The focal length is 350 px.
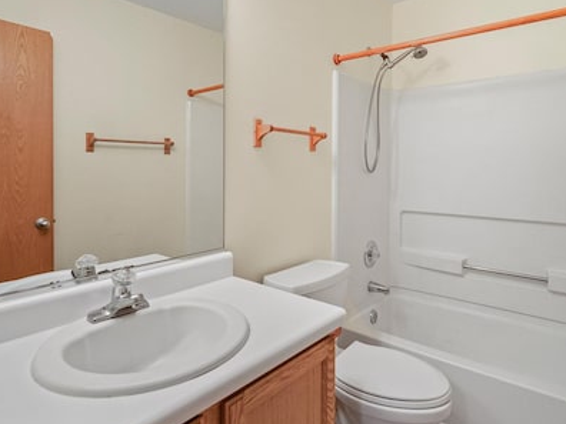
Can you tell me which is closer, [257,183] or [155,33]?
[155,33]

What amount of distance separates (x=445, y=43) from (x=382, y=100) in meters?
0.52

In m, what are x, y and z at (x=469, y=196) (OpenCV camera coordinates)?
(1.15, -0.10, 2.05)

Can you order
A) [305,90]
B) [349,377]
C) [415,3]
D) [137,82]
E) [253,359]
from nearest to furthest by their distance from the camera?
[253,359] → [137,82] → [349,377] → [305,90] → [415,3]

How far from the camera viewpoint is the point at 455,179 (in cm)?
210

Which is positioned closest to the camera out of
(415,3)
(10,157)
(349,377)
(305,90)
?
(10,157)

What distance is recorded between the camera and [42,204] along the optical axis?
3.35 feet

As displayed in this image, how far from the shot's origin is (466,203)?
81.1 inches

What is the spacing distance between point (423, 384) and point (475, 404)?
1.51ft

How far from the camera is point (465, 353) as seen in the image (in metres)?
2.09

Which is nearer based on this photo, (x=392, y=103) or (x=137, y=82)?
(x=137, y=82)

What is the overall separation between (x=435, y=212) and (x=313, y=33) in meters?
1.33

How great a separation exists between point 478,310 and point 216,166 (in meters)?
1.78

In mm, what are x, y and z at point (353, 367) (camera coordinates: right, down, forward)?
(296, 614, 1464)

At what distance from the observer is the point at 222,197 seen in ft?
4.61

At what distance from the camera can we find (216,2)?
128 cm

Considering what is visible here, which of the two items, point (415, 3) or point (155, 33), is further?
point (415, 3)

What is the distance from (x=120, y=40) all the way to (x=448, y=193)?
191 centimetres

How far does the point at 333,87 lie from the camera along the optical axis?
6.12ft

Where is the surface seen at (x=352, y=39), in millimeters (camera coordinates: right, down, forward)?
(421, -1037, 1954)

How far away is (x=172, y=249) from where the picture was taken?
127cm

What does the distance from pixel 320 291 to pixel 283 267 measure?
0.22m

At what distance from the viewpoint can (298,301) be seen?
3.69 feet
